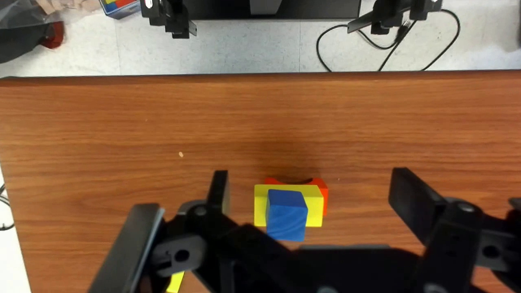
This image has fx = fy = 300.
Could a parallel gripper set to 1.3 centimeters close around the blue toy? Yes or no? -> no
